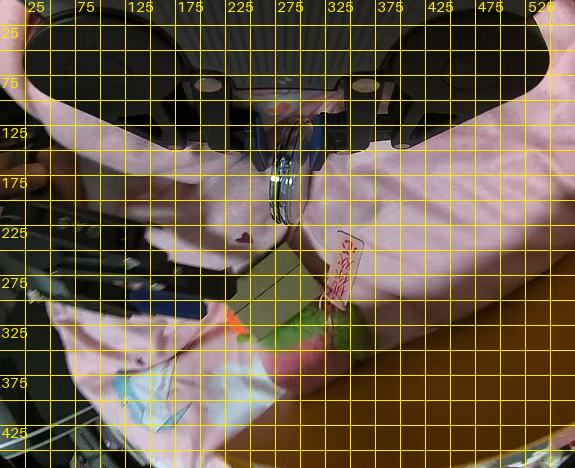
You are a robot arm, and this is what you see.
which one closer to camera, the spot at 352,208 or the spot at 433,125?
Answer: The spot at 433,125.
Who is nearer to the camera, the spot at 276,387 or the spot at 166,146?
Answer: The spot at 166,146.
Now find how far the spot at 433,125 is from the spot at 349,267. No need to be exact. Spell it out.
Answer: Twelve centimetres.
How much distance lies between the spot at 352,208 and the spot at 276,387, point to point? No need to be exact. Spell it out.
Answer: Twenty-one centimetres.
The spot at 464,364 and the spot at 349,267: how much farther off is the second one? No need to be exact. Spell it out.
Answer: Eight centimetres.
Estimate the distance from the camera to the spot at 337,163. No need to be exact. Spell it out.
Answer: Seventeen centimetres.
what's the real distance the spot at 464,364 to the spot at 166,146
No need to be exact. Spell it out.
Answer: Seventeen centimetres.
